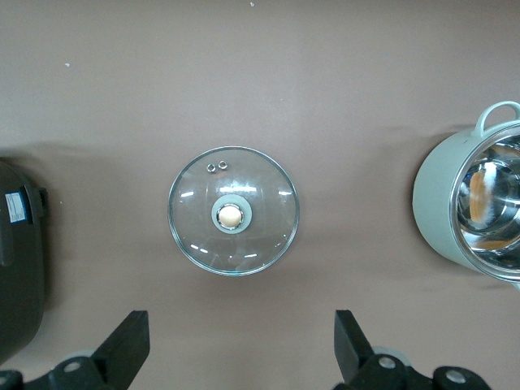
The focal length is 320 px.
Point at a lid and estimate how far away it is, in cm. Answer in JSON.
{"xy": [233, 207], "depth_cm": 52.3}
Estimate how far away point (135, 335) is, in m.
0.135
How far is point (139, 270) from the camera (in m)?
0.589
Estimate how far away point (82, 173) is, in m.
0.568
